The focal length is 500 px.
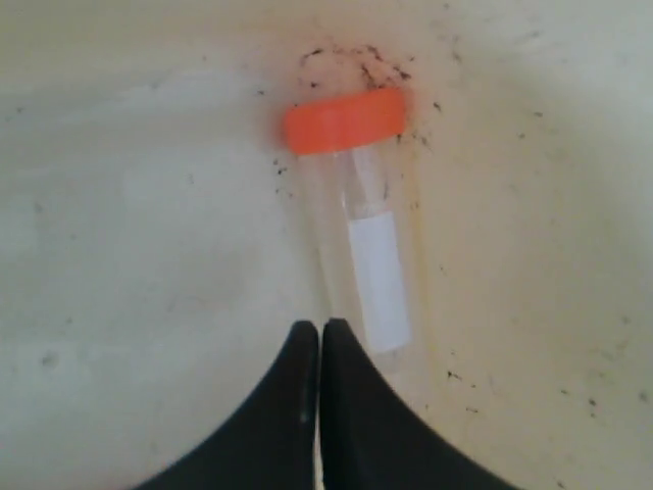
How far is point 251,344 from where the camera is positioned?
159 mm

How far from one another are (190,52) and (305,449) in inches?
4.42

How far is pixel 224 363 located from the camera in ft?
0.512

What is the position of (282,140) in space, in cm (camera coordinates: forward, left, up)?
(15.5, 1.3, 2.5)

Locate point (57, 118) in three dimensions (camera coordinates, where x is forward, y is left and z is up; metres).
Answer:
(0.130, 0.068, 0.027)

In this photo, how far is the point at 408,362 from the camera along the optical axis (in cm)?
17.4

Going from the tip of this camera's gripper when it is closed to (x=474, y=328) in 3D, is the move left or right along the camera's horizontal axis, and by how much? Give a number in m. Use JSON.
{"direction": "right", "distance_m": 0.047}

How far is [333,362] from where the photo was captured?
0.315 feet

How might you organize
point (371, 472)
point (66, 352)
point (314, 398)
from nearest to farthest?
point (371, 472) < point (314, 398) < point (66, 352)

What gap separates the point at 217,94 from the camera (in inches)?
5.73

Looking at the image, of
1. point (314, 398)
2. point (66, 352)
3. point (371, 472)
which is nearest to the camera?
point (371, 472)

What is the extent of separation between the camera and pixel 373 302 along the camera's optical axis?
0.546ft

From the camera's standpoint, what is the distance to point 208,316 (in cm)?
15.2

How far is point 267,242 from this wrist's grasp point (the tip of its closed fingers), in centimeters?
4.8

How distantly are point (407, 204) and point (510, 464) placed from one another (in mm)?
83

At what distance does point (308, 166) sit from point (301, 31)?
0.040m

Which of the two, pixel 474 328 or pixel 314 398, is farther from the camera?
pixel 474 328

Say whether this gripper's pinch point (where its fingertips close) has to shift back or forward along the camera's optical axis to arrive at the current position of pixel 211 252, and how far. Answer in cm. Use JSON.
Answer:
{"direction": "forward", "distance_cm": 3.0}

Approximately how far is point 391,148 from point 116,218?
0.084 metres

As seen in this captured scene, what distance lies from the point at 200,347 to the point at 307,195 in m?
0.057

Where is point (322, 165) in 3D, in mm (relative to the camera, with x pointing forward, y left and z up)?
(157, 1, 18)

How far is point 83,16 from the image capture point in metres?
0.128

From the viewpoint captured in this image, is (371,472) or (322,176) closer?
(371,472)

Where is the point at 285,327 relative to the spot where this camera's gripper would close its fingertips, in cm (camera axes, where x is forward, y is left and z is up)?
(4.3, 1.2, -0.2)

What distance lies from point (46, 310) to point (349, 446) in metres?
0.101

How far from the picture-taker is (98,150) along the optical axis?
0.442 feet
